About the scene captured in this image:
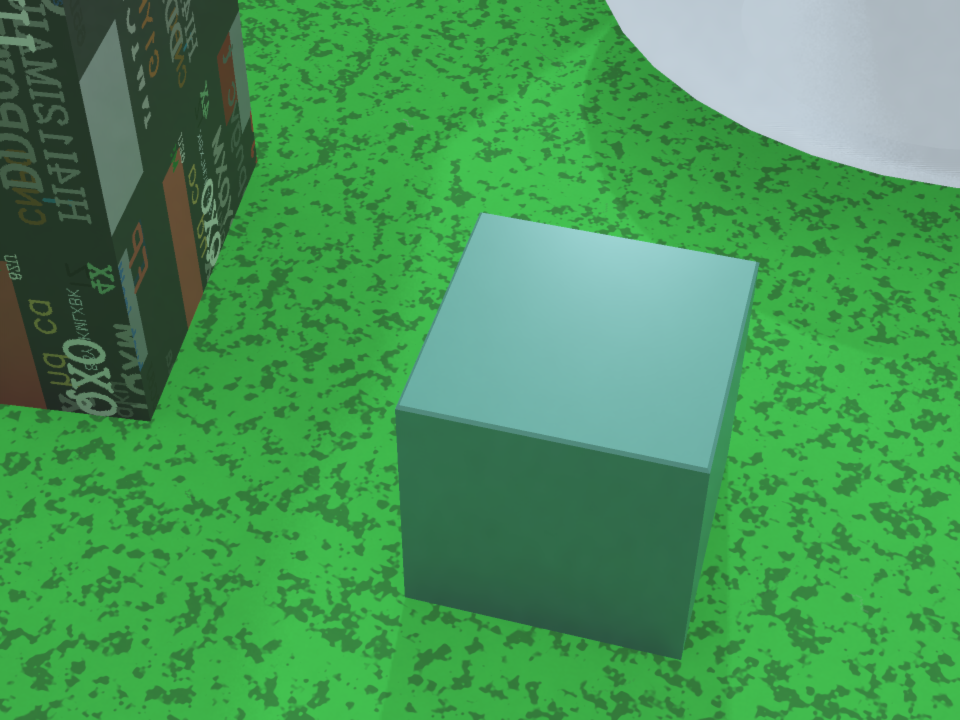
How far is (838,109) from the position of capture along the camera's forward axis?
1.315 feet

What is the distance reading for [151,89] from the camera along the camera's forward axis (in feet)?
1.011

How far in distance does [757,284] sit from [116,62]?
151mm

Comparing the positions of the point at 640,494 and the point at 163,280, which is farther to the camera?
the point at 163,280

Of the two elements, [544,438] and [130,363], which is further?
[130,363]

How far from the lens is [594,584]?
281mm

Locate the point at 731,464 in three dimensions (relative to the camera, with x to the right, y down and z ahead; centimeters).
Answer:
(5.0, 2.1, 32.3)

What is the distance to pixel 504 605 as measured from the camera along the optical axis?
0.293 metres

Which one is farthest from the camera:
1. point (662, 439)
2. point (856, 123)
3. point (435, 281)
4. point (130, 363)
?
point (856, 123)

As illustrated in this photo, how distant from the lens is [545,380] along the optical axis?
0.267m

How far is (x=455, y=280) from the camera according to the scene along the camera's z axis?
285 mm

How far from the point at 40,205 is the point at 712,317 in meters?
0.122

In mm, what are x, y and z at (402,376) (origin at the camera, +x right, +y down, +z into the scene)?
(-16, 3, 341)

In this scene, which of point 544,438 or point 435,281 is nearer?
point 544,438

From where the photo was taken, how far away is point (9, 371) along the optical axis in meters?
0.326

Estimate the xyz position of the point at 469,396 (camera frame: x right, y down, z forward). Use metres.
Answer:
(-0.002, 0.006, 0.265)

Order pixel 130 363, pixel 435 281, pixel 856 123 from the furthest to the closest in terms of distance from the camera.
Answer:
pixel 856 123 > pixel 435 281 > pixel 130 363

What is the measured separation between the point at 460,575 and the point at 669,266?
67mm

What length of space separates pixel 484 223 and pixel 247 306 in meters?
0.081

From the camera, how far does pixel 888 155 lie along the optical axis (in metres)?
0.374

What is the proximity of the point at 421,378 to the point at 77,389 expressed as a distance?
0.305ft

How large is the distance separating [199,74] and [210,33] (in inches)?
0.42

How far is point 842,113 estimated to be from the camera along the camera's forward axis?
400mm
